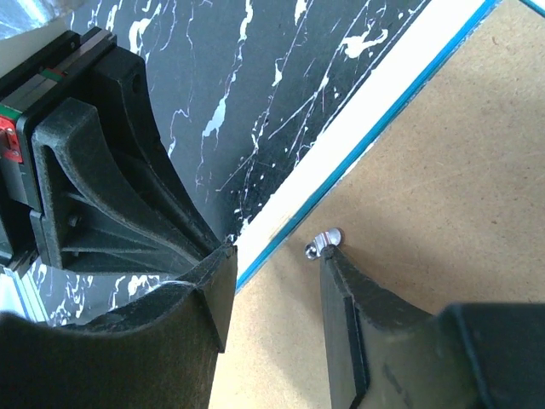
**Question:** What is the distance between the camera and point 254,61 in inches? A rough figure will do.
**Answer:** 8 in

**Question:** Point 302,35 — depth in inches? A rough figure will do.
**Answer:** 7 in

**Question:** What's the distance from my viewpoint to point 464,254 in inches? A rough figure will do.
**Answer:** 5 in

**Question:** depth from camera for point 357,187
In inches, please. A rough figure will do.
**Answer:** 6 in

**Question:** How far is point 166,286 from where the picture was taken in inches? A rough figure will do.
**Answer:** 4 in

